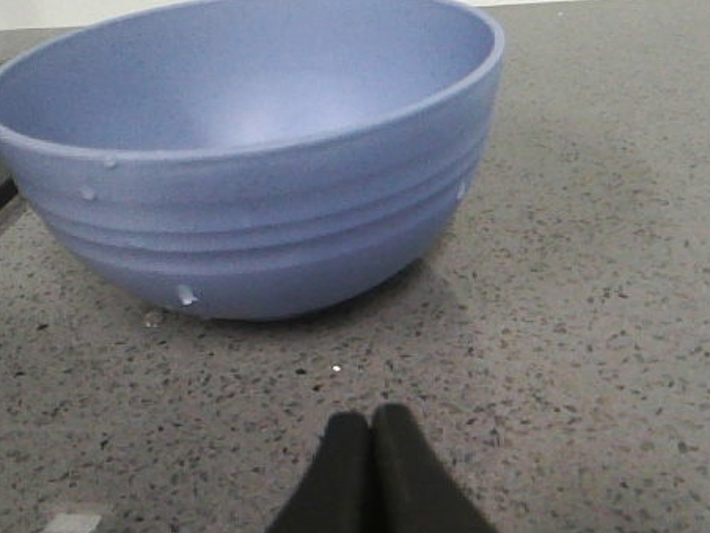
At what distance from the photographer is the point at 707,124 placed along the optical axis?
33.6 cm

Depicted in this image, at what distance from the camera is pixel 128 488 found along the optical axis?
18.5 cm

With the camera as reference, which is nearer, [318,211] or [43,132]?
[318,211]

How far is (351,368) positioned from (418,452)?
0.119m

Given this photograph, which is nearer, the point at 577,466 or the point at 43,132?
the point at 577,466

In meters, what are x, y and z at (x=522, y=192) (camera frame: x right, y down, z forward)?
(0.065, -0.029, 0.296)

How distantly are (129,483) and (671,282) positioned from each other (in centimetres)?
16.7

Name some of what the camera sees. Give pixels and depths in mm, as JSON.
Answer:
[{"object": "speckled counter", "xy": [619, 291], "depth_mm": 235}, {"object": "blue bowl", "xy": [244, 150], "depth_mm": 167}]

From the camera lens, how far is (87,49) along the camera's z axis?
266 mm

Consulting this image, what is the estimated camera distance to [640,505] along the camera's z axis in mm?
168

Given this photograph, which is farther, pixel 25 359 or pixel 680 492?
pixel 25 359

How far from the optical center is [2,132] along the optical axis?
18.8cm

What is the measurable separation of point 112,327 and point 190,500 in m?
0.081

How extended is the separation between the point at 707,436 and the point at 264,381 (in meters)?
0.114

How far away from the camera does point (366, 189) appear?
0.181 metres

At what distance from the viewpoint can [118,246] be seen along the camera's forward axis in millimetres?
191

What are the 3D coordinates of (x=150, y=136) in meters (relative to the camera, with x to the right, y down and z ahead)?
(-0.077, -0.049, 0.291)

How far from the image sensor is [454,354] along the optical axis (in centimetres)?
21.6
